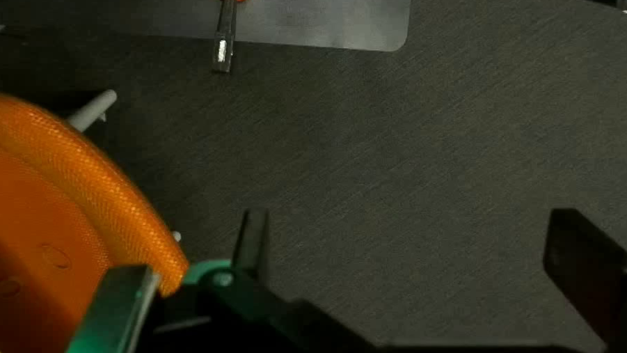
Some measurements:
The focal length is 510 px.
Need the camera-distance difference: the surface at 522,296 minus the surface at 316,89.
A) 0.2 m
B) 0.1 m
A
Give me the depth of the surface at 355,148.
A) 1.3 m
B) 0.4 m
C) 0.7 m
A
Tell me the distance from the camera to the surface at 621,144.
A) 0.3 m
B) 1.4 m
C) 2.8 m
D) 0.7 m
B
